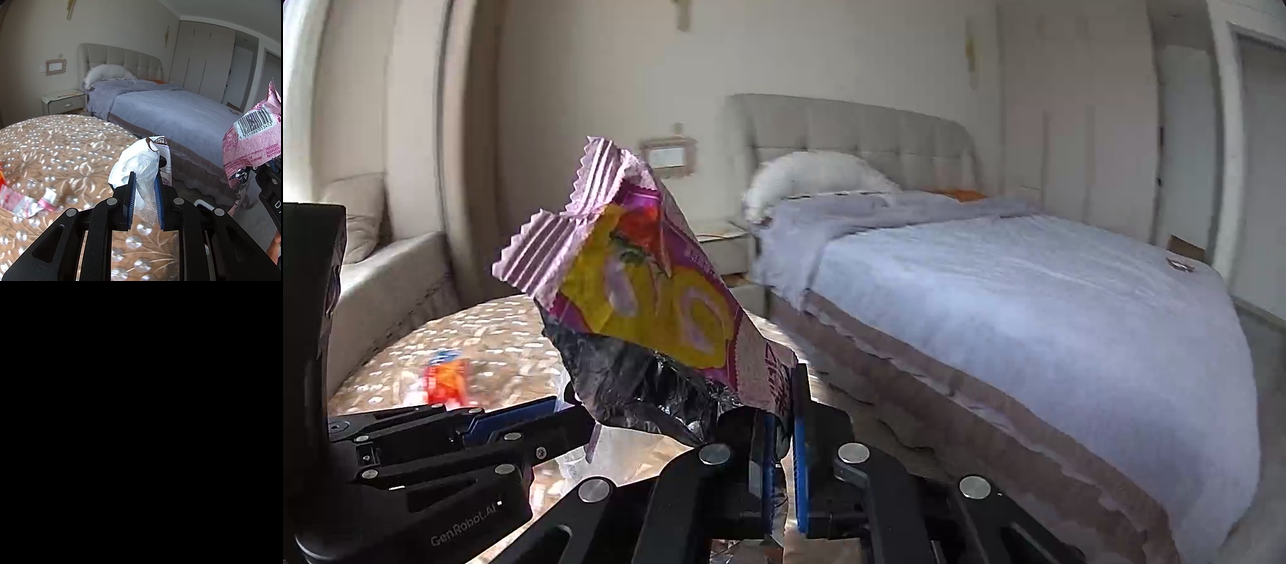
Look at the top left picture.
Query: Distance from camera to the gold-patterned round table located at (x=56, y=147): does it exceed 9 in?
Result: yes
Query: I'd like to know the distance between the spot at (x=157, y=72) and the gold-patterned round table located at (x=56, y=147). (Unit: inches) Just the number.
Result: 106.7
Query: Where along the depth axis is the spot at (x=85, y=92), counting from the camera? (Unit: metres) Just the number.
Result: 1.351
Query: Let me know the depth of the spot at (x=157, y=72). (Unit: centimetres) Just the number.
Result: 254.2
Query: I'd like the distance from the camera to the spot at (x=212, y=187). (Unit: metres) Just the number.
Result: 0.800
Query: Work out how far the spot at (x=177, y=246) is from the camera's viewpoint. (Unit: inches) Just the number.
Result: 6.3
